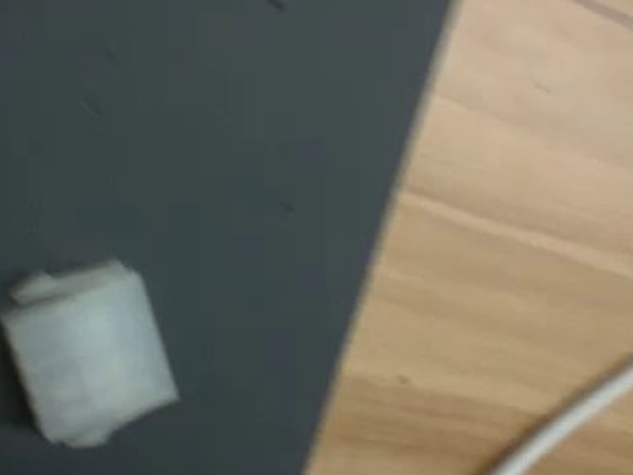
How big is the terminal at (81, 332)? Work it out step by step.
Actual size: about 3.2 cm
Edges: (61, 271), (115, 433)
Size in the image = sqrt((115 - 61)^2 + (433 - 271)^2) = 171 px
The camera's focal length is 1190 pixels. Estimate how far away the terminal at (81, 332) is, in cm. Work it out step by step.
Depth = focal length * actual size / size in the image = 1190 * 3.2 / 171 = 22.3 cm
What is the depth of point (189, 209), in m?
0.227
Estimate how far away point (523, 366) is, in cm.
26.8
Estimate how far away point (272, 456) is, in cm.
24.4
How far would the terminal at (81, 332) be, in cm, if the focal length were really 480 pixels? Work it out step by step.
Depth = focal length * actual size / size in the image = 480 * 3.2 / 171 = 9.0 cm
